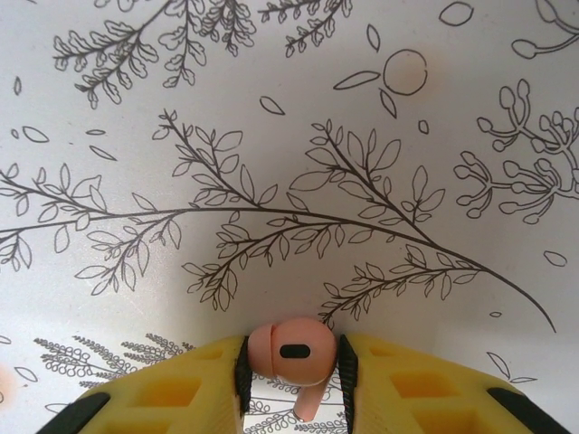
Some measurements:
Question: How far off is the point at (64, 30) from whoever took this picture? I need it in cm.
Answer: Looks like 6.7 cm.

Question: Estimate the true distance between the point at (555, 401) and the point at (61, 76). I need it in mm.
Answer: ~149 mm

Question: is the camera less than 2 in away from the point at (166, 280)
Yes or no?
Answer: no

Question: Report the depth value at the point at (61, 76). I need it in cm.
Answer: About 7.0 cm.

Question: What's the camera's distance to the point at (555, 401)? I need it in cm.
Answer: About 10.0 cm from the camera.

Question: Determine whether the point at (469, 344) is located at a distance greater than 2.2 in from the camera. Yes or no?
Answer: yes

